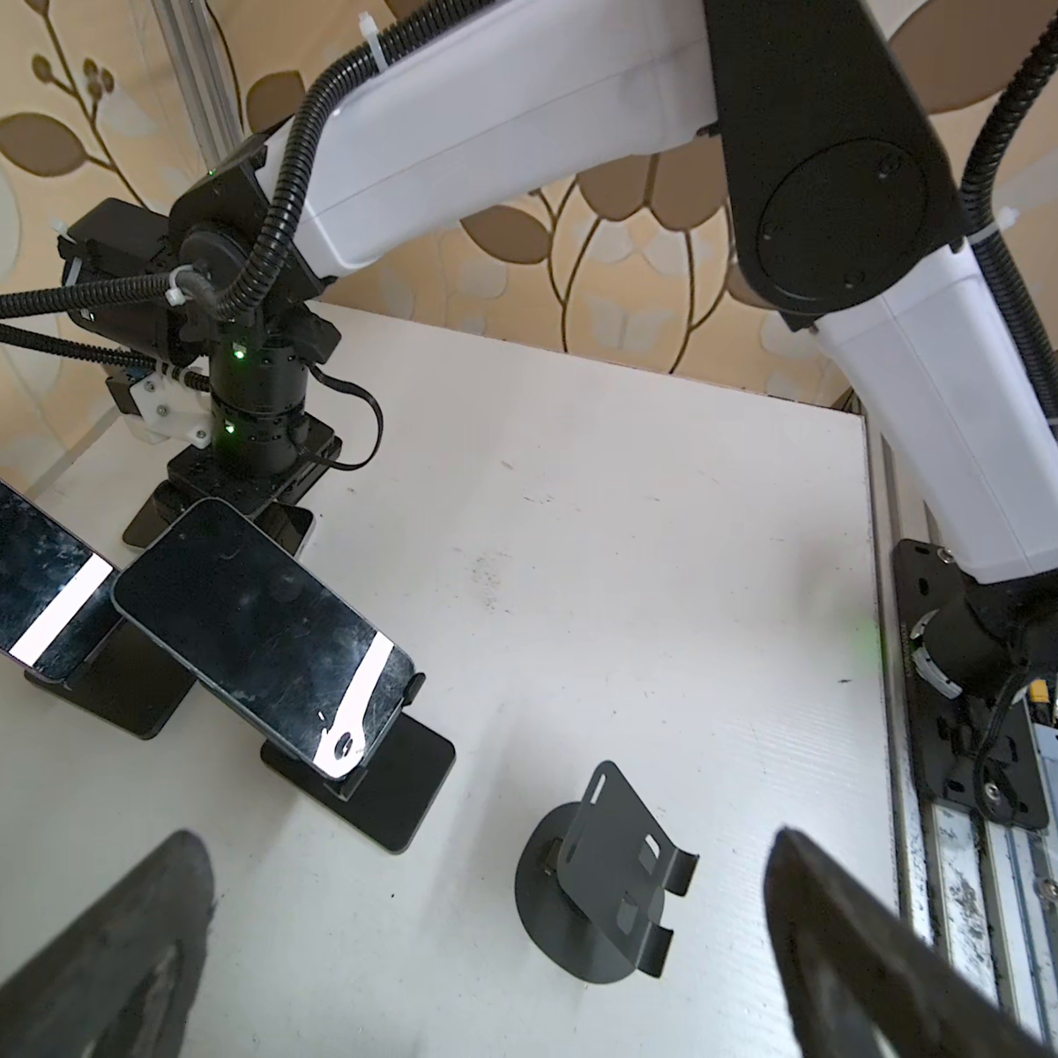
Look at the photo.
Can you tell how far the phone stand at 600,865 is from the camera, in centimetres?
27.7 centimetres
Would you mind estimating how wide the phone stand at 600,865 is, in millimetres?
99 millimetres
